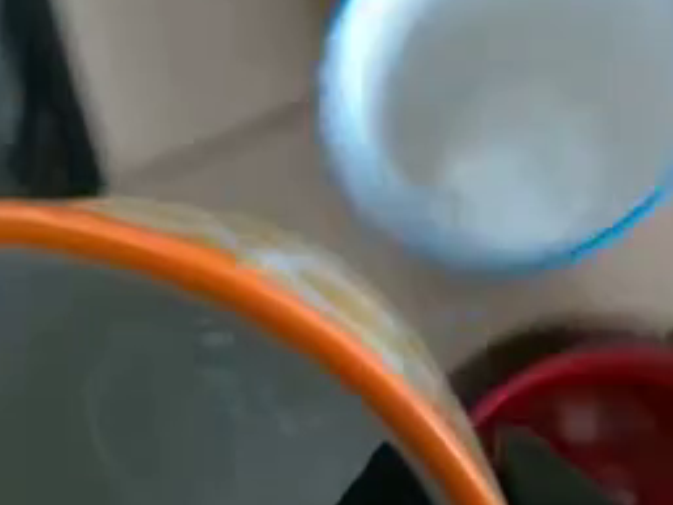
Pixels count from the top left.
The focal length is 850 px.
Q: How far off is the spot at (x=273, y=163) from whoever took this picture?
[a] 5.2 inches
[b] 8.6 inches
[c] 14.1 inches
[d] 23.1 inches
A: c
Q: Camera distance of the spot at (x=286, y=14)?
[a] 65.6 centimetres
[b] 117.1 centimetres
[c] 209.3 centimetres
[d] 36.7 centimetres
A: d
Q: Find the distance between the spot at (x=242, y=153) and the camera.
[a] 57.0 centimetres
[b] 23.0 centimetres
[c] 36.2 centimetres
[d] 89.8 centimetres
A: c
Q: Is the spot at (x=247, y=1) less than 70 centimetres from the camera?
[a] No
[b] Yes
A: b
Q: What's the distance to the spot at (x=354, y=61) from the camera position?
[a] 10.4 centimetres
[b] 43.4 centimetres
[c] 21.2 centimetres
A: c
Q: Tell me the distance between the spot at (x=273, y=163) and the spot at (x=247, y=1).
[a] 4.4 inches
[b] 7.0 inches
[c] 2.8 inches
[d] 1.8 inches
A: c
